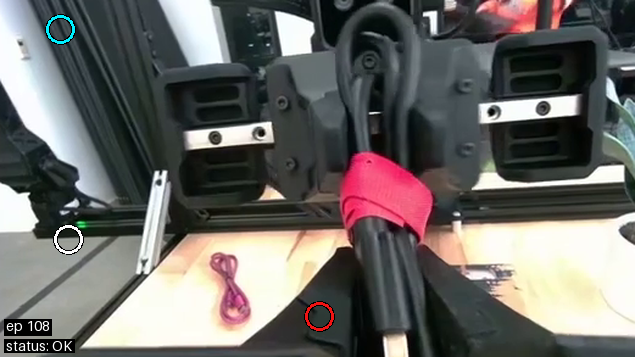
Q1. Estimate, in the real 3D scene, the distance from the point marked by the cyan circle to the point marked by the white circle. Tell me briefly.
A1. approx 89.2 inches

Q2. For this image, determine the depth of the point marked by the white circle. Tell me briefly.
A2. 27.2 inches, roughly.

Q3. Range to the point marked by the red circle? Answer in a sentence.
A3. It's roughly 2.6 inches from the lens.

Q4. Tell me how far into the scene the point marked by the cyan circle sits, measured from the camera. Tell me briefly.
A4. Around 95.5 inches.

